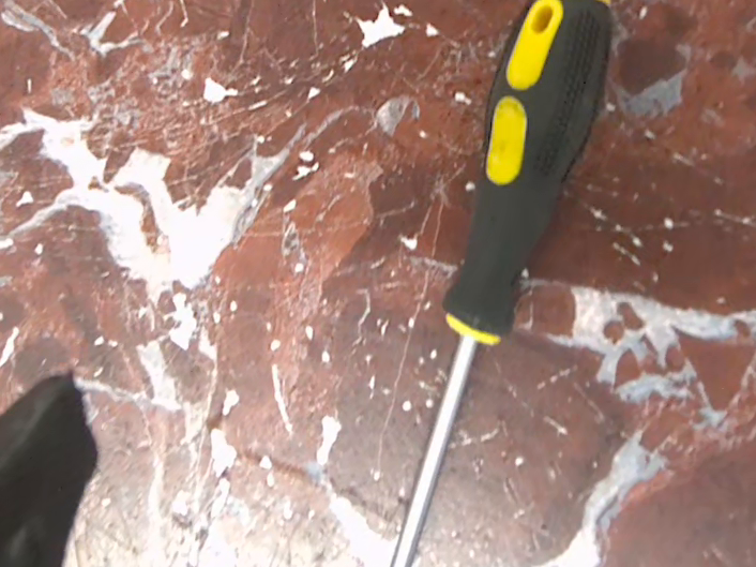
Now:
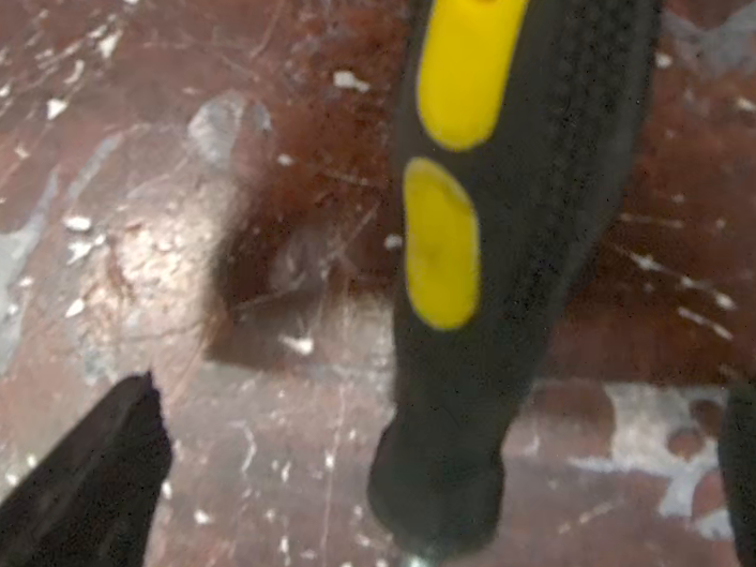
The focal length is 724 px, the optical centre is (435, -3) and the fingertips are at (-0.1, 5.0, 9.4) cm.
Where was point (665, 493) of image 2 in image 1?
[601, 365]
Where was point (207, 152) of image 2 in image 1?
[384, 126]
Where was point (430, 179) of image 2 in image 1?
[508, 104]
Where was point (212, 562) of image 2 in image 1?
[324, 392]
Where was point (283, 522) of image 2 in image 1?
[375, 364]
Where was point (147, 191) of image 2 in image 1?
[347, 142]
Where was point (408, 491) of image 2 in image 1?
[469, 285]
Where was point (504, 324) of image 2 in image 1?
[532, 181]
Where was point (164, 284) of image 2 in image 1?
[342, 197]
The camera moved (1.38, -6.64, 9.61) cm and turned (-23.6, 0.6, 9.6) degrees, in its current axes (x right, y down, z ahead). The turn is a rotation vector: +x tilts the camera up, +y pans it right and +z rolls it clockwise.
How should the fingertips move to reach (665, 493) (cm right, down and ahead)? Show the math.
Match in image 1: (601, 365)
Lens distortion: small
Without the rotation = (601, 365) rotated by (23.6, -0.6, -9.6) degrees = (606, 12)
Disparity in y = 12 - 493 = -481 px
Pixels from centre = 12 - (-3) = 15 px
Depth = (focal length × move down - pixels from centre × move ahead) / disparity = (724 × (-6.64) - 15 × 9.61) / (-481) = (-4807.36 - 144.15) / (-481) = -4951.51 / (-481) = 10.3 cm
Right of the camera ≈ 3.3 cm
Down from the camera ≈ 6.6 cm
From the fingertips = (right, down, depth) - fingertips = (3.3, 6.6, 10.3) - (-0.1, 5.0, 9.4) = (3.4, 1.6, 0.9) cm
Between the fingers? maybe
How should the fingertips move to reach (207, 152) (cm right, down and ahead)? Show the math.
Match in image 1: (384, 126)
Lens distortion: small
Without the rotation = (384, 126) rotated by (23.6, -0.6, -9.6) degrees = (373, -168)
Disparity in y = -168 - 152 = -320 px
Pixels from centre = -168 - (-3) = -165 px
Depth = (focal length × move down - pixels from centre × move ahead) / disparity = (724 × (-6.64) - (-165) × 9.61) / (-320) = (-4807.36 - (-1585.65)) / (-320) = -3221.71 / (-320) = 10.1 cm
Right of the camera ≈ -3.2 cm
Down from the camera ≈ 2.0 cm
From the fingertips = (right, down, depth) - fingertips = (-3.2, 2.0, 10.1) - (-0.1, 5.0, 9.4) = (-3.1, -3.0, 0.7) cm
Between the fingers? no
